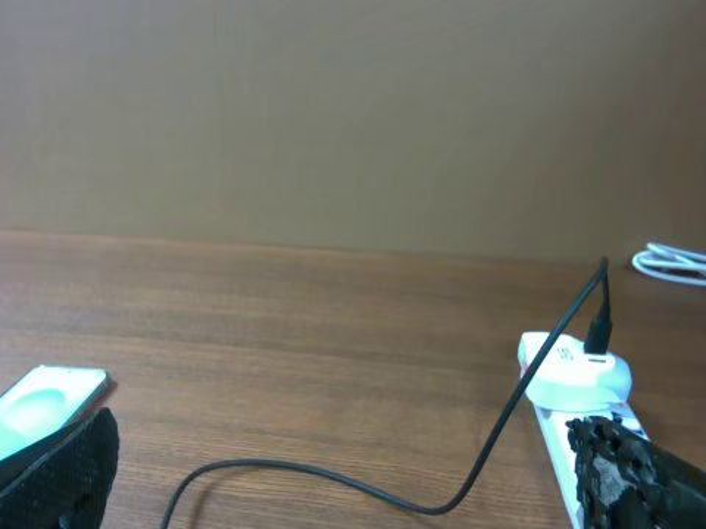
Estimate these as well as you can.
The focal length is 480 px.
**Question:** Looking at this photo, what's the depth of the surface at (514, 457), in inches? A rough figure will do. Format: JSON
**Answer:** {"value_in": 13}

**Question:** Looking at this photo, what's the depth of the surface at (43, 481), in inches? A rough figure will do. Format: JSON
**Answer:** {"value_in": 3}

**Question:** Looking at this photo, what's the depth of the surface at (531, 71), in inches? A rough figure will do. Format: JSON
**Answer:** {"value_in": 21}

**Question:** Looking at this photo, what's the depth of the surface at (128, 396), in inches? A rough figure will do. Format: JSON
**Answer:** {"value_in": 15}

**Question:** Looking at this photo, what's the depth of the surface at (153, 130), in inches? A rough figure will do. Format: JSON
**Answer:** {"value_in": 24}

